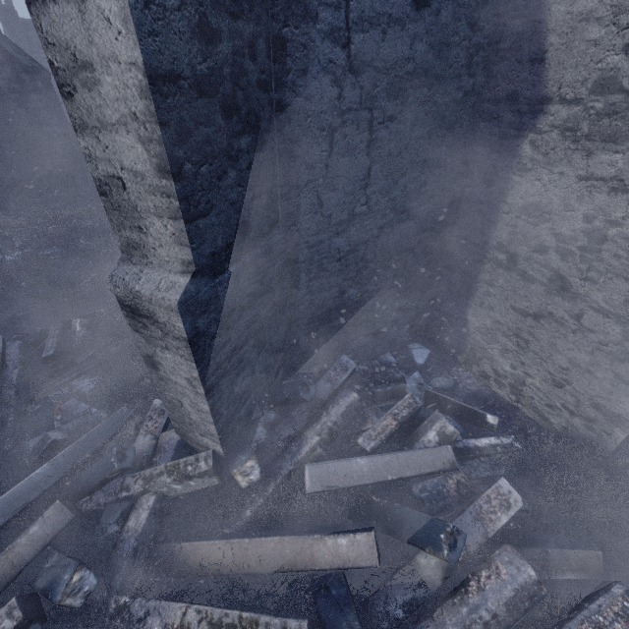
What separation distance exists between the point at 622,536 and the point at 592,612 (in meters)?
0.83

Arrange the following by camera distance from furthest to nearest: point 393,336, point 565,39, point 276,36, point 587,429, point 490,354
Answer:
point 393,336
point 490,354
point 587,429
point 565,39
point 276,36

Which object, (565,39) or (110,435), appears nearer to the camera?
(565,39)

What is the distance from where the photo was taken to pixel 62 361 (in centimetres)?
451

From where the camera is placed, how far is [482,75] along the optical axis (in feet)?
10.3

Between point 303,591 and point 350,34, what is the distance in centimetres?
409

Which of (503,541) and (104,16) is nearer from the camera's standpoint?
(104,16)

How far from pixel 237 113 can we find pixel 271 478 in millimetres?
2959

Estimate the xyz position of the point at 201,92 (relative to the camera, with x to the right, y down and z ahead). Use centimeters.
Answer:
(-60, -119, 169)

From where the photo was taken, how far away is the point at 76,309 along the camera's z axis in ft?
19.3

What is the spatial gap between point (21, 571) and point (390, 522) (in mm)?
2712

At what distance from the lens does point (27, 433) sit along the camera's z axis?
339 cm

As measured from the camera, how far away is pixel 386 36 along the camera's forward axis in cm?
253

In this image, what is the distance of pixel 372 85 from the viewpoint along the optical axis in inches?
105

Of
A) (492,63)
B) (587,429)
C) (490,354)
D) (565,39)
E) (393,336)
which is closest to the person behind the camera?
(565,39)

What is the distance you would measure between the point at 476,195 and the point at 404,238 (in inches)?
38.5

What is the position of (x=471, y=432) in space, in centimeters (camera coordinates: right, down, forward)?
(187, 141, 375)

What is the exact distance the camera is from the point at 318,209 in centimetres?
299

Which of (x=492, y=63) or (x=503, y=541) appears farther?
(x=492, y=63)

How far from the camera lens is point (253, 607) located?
7.34 ft

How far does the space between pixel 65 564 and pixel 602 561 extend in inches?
162

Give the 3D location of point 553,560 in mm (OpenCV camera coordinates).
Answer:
(1864, 1917, 2449)

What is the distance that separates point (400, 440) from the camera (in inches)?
135
